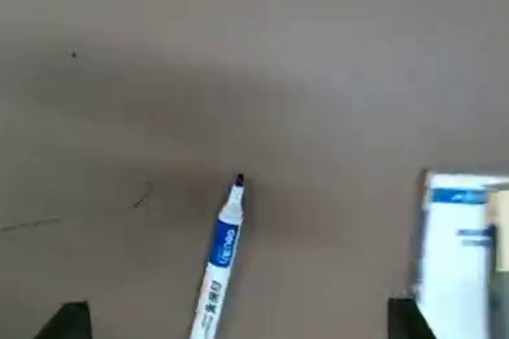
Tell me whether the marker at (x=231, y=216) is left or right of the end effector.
Left.
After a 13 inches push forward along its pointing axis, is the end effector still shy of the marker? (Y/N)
N.
